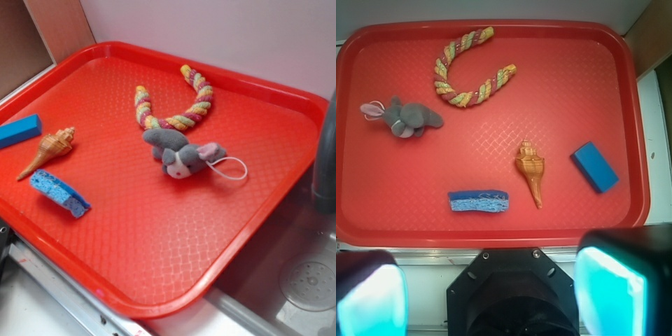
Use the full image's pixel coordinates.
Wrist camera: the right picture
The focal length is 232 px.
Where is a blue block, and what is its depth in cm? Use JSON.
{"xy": [594, 167], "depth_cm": 32.3}
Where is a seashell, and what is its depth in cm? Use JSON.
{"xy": [530, 171], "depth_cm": 31.8}
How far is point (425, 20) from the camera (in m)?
0.35
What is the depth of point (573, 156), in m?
0.33
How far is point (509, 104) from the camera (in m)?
0.35
